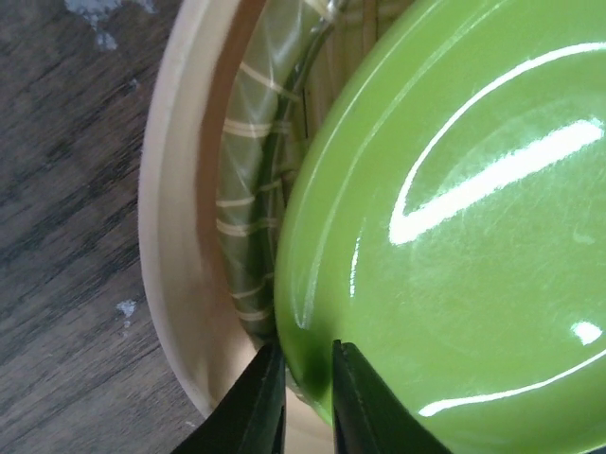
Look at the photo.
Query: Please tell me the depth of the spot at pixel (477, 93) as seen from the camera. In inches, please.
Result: ~3.4 in
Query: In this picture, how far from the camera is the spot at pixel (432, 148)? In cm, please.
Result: ~8.9 cm
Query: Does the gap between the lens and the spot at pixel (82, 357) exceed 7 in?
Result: no
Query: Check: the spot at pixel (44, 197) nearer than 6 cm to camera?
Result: no
